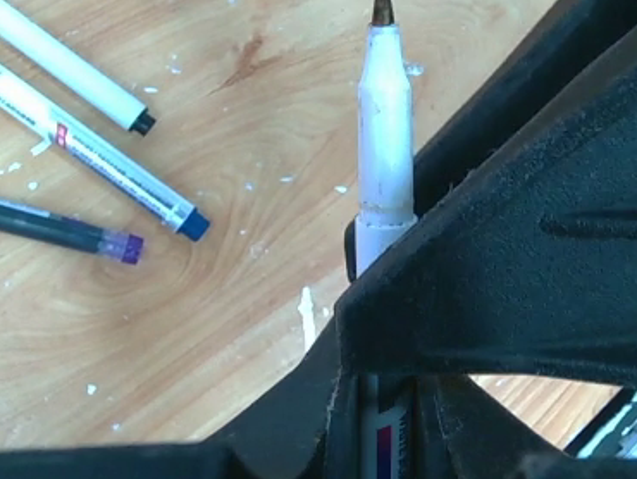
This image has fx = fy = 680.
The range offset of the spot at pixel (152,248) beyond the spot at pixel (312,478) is 6.4 inches.
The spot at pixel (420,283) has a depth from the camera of 3.5 inches.
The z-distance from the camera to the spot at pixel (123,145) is 9.0 inches.
